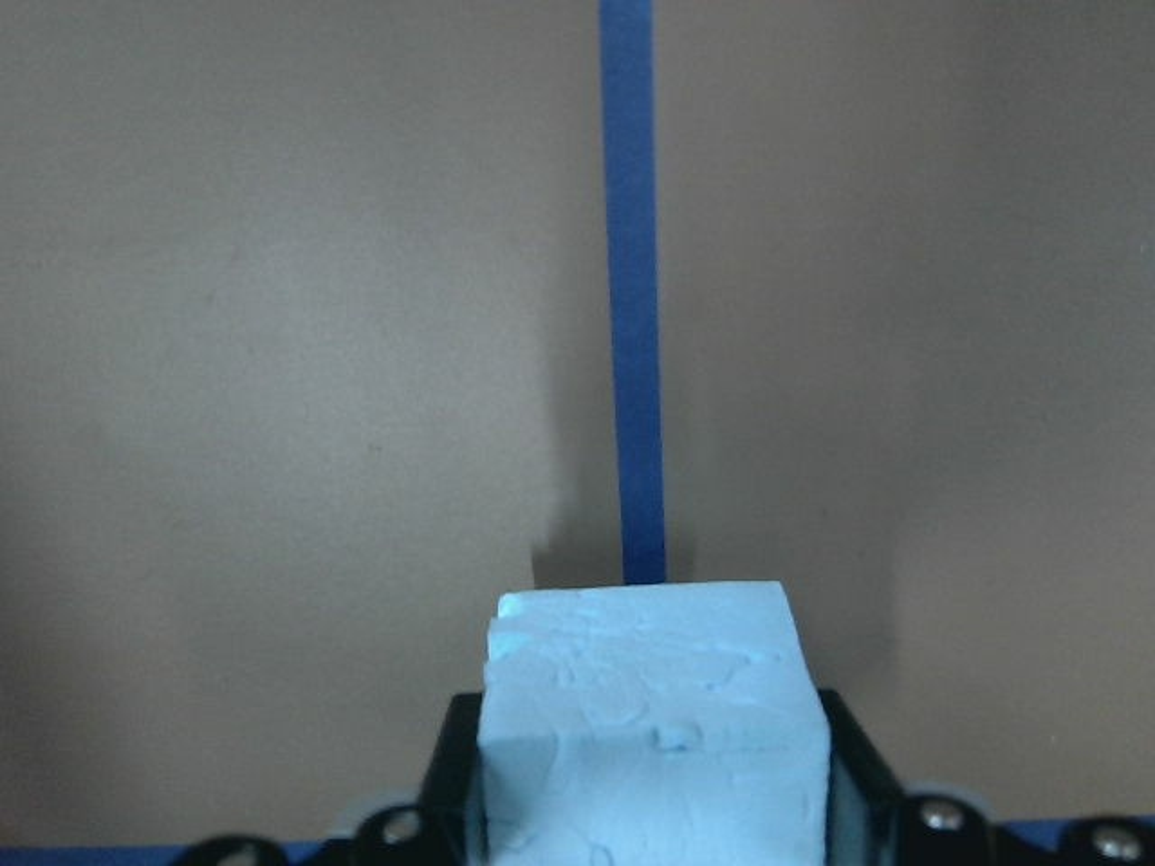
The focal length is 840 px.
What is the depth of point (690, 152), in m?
0.166
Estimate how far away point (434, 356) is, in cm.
18.2
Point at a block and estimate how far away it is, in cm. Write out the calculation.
Position in the image: (656, 735)
Endpoints: (480, 723), (825, 723)
Span in pixels = 825 - 480 = 345 px
Actual span ≈ 5.7 cm
Depth = focal length · actual span / span in pixels = 840 · 5.7 / 345 = 13.9 cm
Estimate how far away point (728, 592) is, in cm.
17.0
